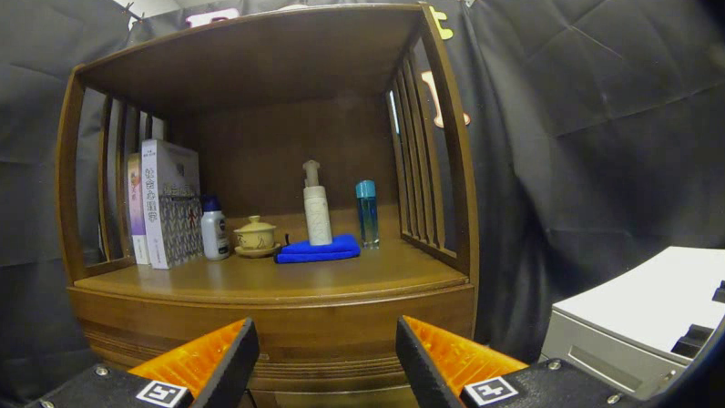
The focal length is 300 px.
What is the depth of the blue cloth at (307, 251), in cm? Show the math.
Physical size: about 13.6 cm
Opposite edges: (275, 257), (357, 244)
Size in pixels = sqrt((357 - 275)^2 + (257 - 244)^2) = 83 px
Depth = focal length * physical size / size in pixels = 300 * 13.6 / 83 = 49.2 cm
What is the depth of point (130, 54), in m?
0.333
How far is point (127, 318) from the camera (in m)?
0.293
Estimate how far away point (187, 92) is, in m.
0.517
